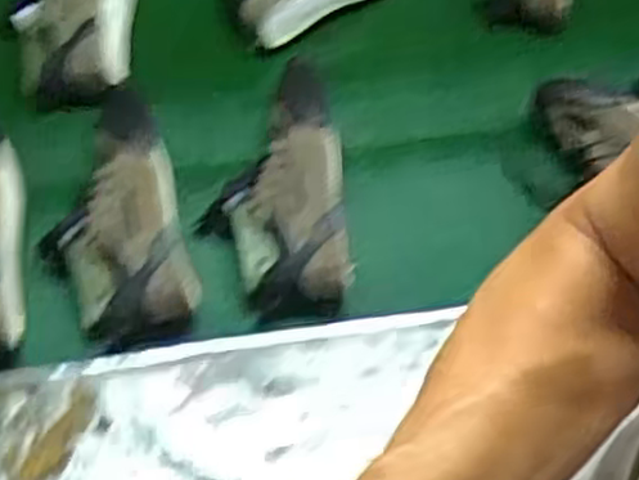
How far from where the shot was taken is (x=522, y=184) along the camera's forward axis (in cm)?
106.7

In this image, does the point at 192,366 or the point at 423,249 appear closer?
the point at 192,366

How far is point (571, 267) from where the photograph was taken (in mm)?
428

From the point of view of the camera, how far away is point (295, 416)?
2.839ft

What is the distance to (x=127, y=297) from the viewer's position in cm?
90.5

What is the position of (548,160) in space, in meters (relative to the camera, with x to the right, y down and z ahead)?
(0.265, -0.093, 1.071)

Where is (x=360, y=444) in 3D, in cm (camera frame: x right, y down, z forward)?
(3.8, 19.0, 86.3)

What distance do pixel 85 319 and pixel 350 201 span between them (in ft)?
1.045

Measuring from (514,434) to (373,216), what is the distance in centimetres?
65.9

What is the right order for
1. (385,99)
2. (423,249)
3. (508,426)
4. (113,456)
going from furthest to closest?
(385,99) → (423,249) → (113,456) → (508,426)

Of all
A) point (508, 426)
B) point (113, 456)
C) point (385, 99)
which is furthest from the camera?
point (385, 99)

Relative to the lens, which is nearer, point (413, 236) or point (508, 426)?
point (508, 426)

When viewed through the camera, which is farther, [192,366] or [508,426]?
[192,366]

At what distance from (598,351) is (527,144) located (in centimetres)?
69.0

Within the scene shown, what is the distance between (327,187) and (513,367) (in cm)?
58.2

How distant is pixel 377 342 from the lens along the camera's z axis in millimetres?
900

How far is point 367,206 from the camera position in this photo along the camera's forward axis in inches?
40.80

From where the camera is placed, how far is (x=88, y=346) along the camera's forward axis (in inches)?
36.41

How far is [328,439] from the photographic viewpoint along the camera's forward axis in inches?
33.94

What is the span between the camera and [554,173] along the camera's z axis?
3.516 ft

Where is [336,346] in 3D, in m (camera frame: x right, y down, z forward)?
(0.016, 0.104, 0.896)

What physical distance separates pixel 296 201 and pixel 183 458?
28.9 cm

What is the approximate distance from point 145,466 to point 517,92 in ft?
2.289
